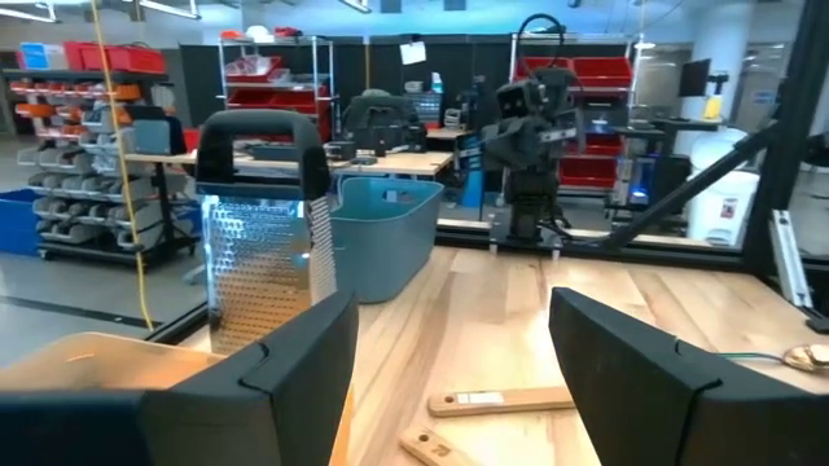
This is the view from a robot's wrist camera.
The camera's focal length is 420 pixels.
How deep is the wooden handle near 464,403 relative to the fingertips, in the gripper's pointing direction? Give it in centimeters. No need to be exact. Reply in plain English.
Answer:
Depth-wise, along the approach, the wooden handle near 464,403 lies in front of the fingers by 19 centimeters.
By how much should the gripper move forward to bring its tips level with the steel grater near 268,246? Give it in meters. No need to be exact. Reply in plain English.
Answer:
The remaining forward travel before the fingers are even with the steel grater near 268,246 is 0.25 meters.
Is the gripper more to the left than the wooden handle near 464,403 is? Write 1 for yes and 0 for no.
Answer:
1
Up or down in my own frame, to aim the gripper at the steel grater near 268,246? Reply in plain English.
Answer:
To aim directly at the steel grater near 268,246, the end effector must shift, in its own frame, down.
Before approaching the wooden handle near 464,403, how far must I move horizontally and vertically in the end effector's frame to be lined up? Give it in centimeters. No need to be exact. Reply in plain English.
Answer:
The sideways and vertical offset from the gripper's axis to the wooden handle near 464,403 is 3 centimeters to the right and 20 centimeters down.
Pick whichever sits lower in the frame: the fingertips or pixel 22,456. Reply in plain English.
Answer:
In the frame, pixel 22,456 appears lower than the fingertips.
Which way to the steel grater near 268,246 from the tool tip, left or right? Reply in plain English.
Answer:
With the gripper as reference, the steel grater near 268,246 sits to the left.
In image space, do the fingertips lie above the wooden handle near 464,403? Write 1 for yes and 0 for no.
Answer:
1.
